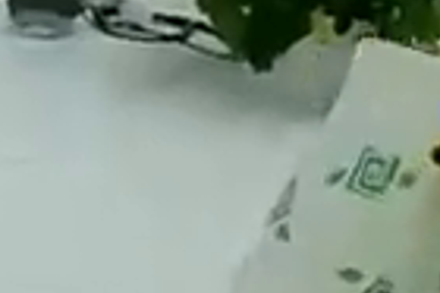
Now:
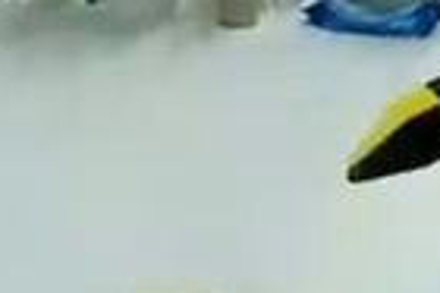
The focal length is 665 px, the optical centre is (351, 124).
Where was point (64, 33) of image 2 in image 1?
[220, 95]
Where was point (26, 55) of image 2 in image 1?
[176, 104]
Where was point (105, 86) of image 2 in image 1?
[249, 153]
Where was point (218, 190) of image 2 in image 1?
hidden
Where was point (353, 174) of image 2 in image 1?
moved
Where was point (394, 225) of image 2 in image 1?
out of view
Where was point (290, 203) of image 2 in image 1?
out of view
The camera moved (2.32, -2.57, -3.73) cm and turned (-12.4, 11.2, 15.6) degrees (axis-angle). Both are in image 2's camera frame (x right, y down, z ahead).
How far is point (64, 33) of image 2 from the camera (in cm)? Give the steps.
Match in image 1: (220, 95)
Lens distortion: too large to triangulate
Depth ≈ 80.9 cm
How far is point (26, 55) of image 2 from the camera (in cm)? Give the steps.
Match in image 1: (176, 104)
Lens distortion: too large to triangulate
Depth ≈ 74.2 cm
